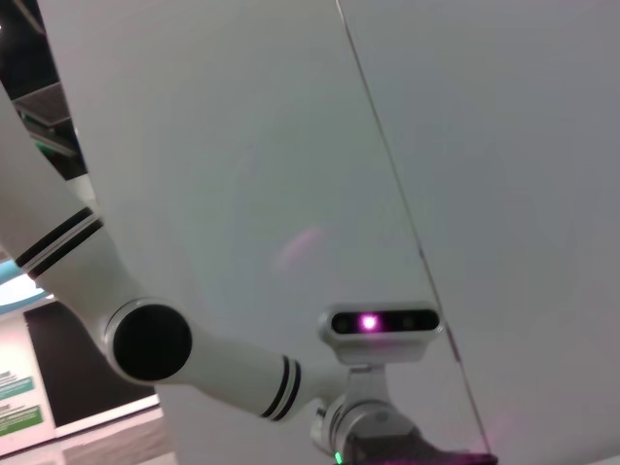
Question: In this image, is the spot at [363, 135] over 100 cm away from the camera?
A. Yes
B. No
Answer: B.

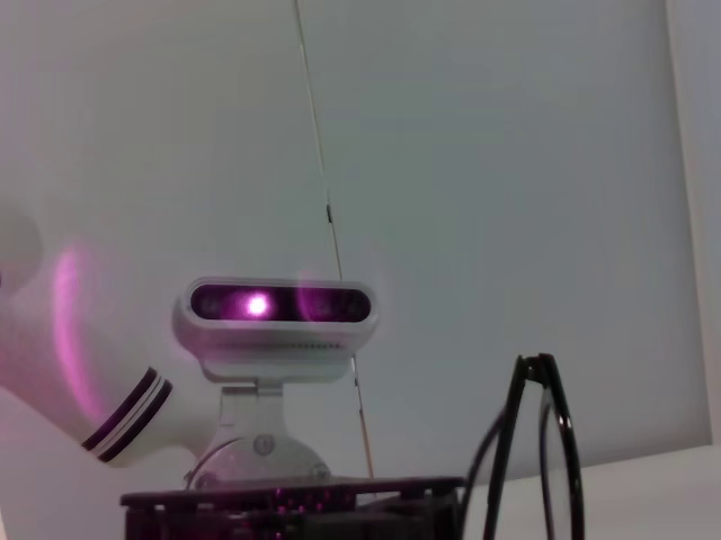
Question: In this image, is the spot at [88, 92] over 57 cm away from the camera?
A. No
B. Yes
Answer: B.

